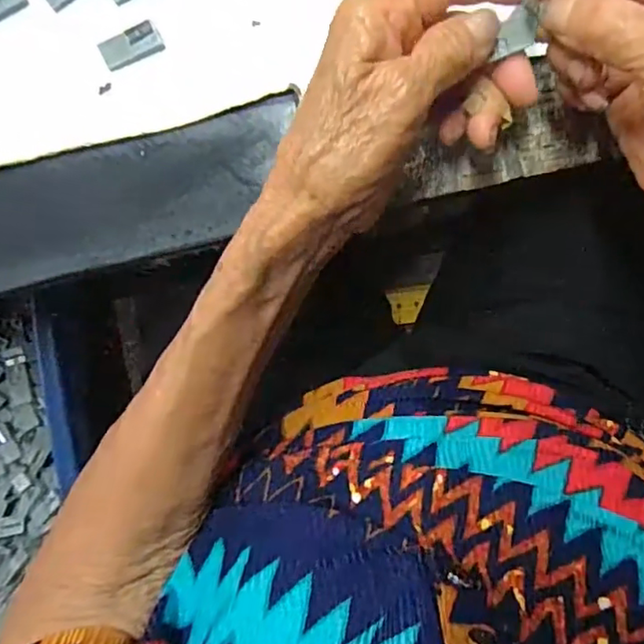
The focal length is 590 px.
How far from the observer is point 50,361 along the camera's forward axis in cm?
42.3

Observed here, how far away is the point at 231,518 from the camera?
27.7 cm

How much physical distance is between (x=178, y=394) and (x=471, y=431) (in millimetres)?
139

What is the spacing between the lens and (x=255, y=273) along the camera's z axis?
0.712 ft

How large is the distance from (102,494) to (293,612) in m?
0.090

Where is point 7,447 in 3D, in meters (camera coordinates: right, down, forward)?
(-0.224, 0.089, 0.480)

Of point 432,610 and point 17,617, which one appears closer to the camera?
point 432,610

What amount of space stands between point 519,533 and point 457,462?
0.148ft

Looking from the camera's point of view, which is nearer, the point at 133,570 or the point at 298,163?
the point at 298,163

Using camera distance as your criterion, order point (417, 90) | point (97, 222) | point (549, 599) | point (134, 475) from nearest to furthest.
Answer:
1. point (417, 90)
2. point (549, 599)
3. point (134, 475)
4. point (97, 222)

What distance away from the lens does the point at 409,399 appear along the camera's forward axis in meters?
0.329

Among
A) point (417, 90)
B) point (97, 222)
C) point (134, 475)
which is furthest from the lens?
point (97, 222)

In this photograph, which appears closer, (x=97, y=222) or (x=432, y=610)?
(x=432, y=610)

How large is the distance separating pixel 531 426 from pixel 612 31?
0.185 m

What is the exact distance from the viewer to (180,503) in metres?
0.270

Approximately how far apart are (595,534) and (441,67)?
19.4 cm

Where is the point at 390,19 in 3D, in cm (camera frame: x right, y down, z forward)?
(2.4, -10.5, 19.5)

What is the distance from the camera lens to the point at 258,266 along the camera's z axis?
21.5cm

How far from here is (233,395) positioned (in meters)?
0.256

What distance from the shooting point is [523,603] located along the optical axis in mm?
217

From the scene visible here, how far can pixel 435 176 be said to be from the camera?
0.273m

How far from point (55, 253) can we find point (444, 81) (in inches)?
7.52

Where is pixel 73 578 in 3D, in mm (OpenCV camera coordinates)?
(-94, 100, 258)
